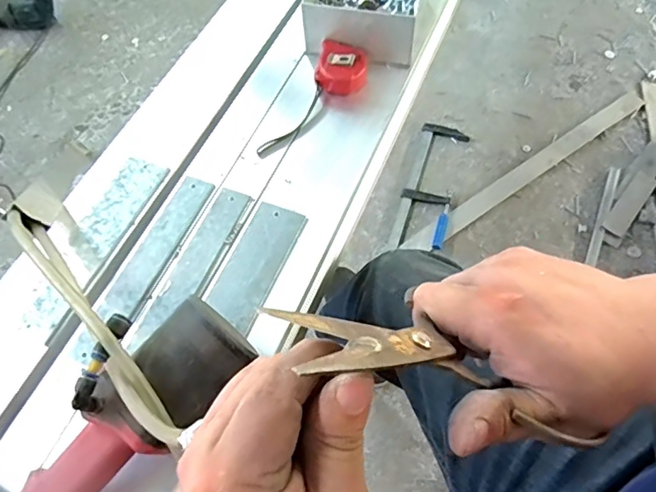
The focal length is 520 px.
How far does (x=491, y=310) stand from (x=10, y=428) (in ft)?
1.739

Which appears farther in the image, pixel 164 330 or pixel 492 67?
pixel 492 67

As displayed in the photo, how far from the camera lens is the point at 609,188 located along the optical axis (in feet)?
4.167

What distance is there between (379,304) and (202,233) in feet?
0.720

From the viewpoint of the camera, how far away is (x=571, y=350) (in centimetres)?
21.9

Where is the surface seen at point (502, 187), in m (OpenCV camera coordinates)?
(0.425, -0.141, 1.261)

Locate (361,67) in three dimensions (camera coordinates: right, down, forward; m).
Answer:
(0.045, -0.235, 0.682)

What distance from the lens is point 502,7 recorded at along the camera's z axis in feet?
5.140

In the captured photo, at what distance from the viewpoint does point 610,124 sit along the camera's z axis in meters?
1.398

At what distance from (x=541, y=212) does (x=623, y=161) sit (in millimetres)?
283

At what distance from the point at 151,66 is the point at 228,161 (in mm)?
1041

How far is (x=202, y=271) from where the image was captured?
1.879ft

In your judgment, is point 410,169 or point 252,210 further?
point 410,169

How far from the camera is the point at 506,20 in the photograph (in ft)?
5.051

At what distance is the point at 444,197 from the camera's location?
1.232 metres

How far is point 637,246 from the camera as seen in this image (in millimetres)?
1213

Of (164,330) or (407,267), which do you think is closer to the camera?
(164,330)

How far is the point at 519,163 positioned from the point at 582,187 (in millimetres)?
160

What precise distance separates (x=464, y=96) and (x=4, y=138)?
1.235 m

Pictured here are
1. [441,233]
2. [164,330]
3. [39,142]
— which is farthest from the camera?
[39,142]

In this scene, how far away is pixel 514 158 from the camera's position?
1.304 metres

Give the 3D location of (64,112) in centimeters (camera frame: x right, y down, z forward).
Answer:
(-73.0, -37.0, 143.5)

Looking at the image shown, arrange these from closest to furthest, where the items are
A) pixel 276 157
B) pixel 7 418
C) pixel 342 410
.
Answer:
pixel 342 410
pixel 7 418
pixel 276 157
